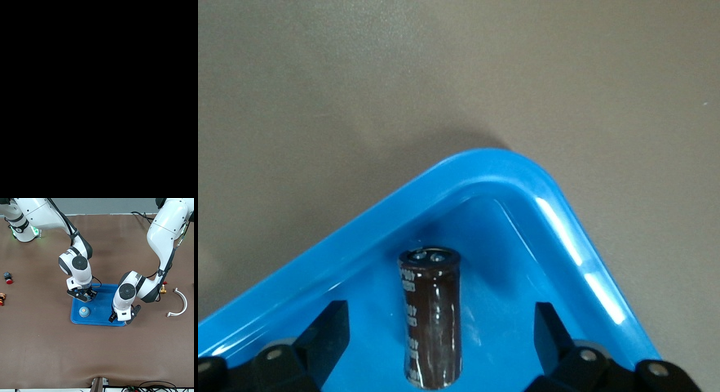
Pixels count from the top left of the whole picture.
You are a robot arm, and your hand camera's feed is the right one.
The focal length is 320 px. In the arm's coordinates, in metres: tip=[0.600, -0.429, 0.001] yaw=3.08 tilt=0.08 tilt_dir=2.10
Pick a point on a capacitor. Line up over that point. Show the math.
Capacitor: at (431, 314)
Spot straight below the gripper: (441, 319)
Offset right in the picture ≈ -0.004 m
Offset up in the picture ≈ 0.015 m
Picture right, in the arm's axes = (cos(yaw), sin(yaw)) = (cos(3.08), sin(3.08)) = (-0.998, 0.062)
Picture up, in the arm's axes = (-sin(yaw), cos(yaw)) = (-0.062, -0.998)
Move = offset right × picture right + offset up × picture up = -0.004 × (-0.998, 0.062) + 0.015 × (-0.062, -0.998) = (0.003, -0.015) m
Target = tip + move = (0.600, -0.429) + (0.003, -0.015) = (0.603, -0.444) m
Distance to move = √(0.003² + (-0.015)²) = 0.015 m
Already lined up (within 0.02 m)? 0.015 < 0.02, so yes
